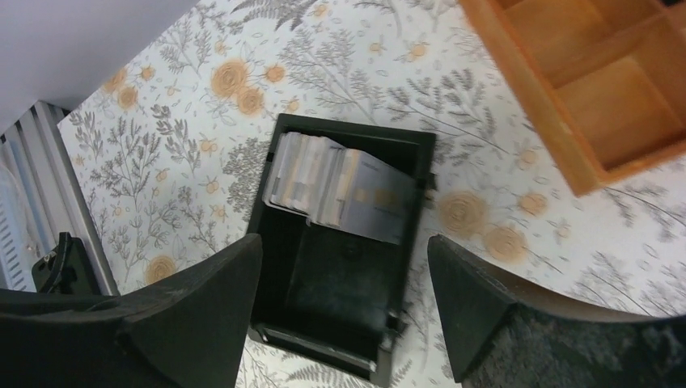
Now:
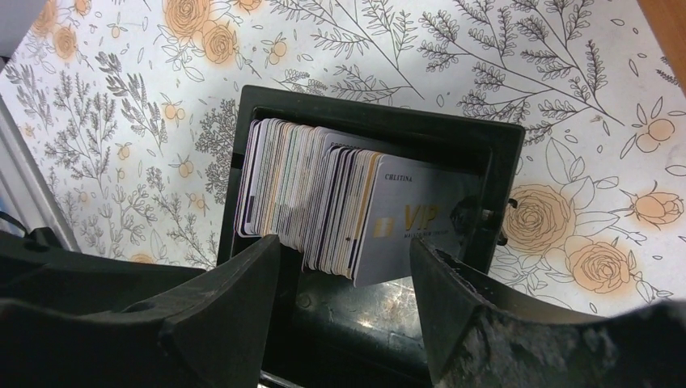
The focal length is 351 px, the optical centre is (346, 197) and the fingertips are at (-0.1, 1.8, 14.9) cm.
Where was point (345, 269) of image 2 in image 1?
[337, 219]
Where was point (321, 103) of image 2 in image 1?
[326, 123]
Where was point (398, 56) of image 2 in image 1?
[372, 112]
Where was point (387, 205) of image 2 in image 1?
[364, 182]
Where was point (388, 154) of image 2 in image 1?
[364, 152]
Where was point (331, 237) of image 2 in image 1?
[328, 200]
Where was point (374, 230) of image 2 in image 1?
[355, 195]
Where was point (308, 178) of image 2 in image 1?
[315, 165]
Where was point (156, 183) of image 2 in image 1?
[185, 198]
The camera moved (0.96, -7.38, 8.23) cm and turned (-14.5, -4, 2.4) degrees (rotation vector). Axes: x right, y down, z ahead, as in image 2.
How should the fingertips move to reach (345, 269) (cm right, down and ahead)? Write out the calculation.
Same point in image 1: (337, 219)
Lens distortion: small
Without the rotation = (337, 219) rotated by (14.5, 4, -2.4) degrees = (361, 129)
Disparity in y = 129 - 269 = -140 px
Pixels from centre = 129 - 197 = -68 px
Depth = (focal length * move down - pixels from centre * move ahead) / disparity = (351 * (-7.38) - (-68) * 8.23) / (-140) = (-2590.38 - (-559.64)) / (-140) = -2030.74 / (-140) = 14.5 cm
Right of the camera = (x - centre x) * depth / focal length = (345 - 346) * 14.5 / 351 = 0.0 cm
Down from the camera = (y - centre y) * depth / focal length = (269 - 197) * 14.5 / 351 = 3.0 cm
Offset = (right, down, depth) - fingertips = (0.0, 3.0, 14.5) - (-0.1, 1.8, 14.9) = (0.1, 1.2, -0.4) cm
Between the fingers? yes
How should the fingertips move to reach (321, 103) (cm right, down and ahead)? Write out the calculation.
Same point in image 1: (326, 123)
Lens distortion: small
Without the rotation = (326, 123) rotated by (14.5, 4, -2.4) degrees = (345, 23)
Disparity in y = 23 - 103 = -80 px
Pixels from centre = 23 - 197 = -174 px
Depth = (focal length * move down - pixels from centre * move ahead) / disparity = (351 * (-7.38) - (-174) * 8.23) / (-80) = (-2590.38 - (-1432.02)) / (-80) = -1158.36 / (-80) = 14.5 cm
Right of the camera = (x - centre x) * depth / focal length = (321 - 346) * 14.5 / 351 = -1.0 cm
Down from the camera = (y - centre y) * depth / focal length = (103 - 197) * 14.5 / 351 = -3.9 cm
Offset = (right, down, depth) - fingertips = (-1.0, -3.9, 14.5) - (-0.1, 1.8, 14.9) = (-0.9, -5.7, -0.4) cm
Between the fingers? no
